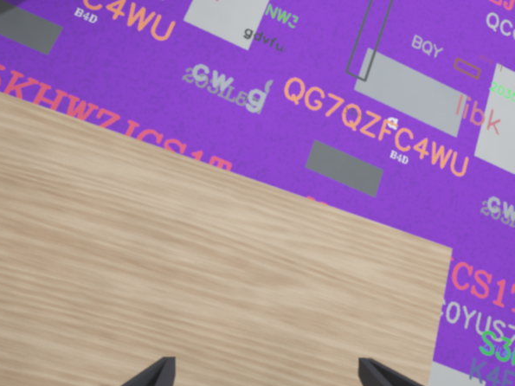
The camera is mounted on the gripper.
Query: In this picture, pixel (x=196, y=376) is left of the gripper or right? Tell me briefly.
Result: Pixel (x=196, y=376) lies to the gripper's left.
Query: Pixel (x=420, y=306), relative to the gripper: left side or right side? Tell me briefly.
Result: In the photo, pixel (x=420, y=306) is found to the right of the gripper.
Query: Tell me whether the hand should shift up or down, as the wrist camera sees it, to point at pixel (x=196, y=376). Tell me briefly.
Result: In image space, the end effector points at pixel (x=196, y=376) after moving down.
